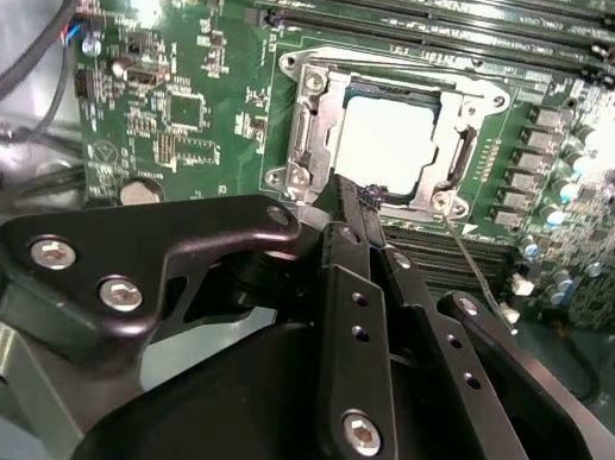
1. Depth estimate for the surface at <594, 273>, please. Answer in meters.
0.248 meters.
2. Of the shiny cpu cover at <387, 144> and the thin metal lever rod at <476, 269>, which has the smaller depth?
The shiny cpu cover.
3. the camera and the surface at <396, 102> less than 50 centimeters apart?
Yes.
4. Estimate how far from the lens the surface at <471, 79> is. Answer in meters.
0.202 meters.
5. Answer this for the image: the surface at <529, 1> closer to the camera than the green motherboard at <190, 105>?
Yes.
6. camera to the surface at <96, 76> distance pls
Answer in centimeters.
21.5 centimeters.
